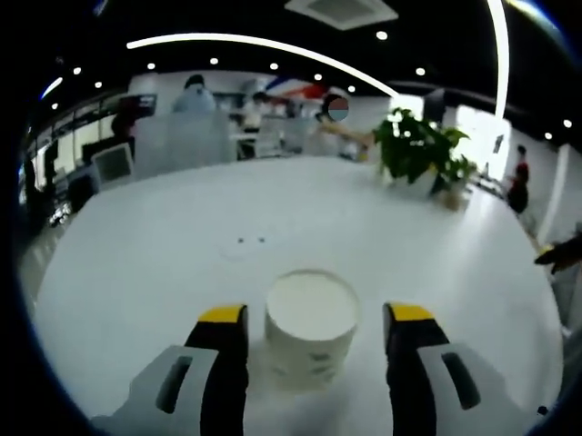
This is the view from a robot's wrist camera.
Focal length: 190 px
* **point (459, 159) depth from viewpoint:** 46.8 centimeters
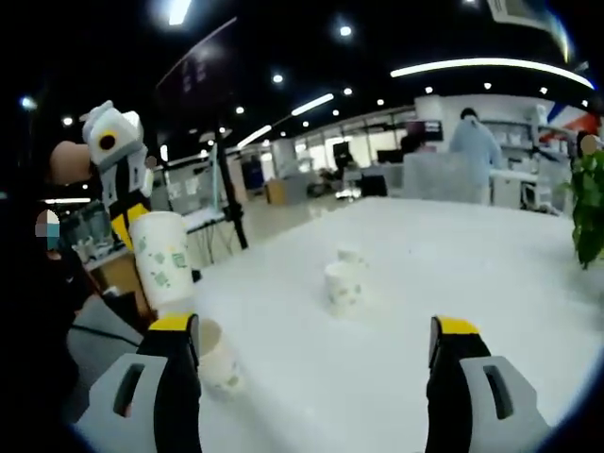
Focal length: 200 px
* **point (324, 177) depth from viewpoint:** 554.4 centimeters
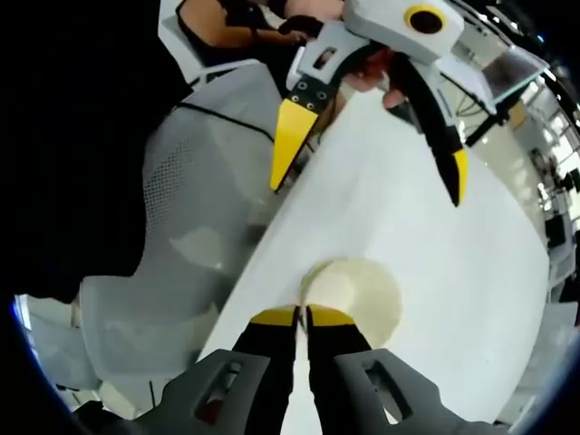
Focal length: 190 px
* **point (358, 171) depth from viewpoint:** 29.4 centimeters
